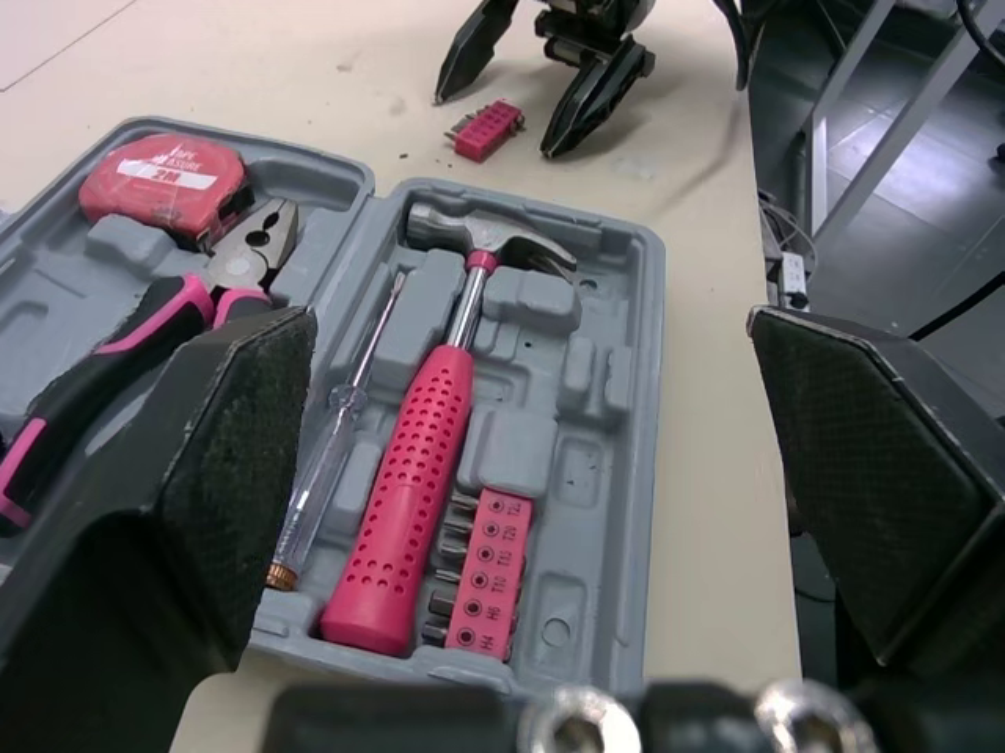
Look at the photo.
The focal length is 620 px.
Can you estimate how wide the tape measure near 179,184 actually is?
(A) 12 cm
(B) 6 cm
(B)
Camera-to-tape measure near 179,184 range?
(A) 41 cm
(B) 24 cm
(B)
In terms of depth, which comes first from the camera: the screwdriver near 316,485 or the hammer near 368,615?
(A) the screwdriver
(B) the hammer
(B)
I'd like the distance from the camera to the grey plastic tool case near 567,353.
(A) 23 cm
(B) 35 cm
(A)
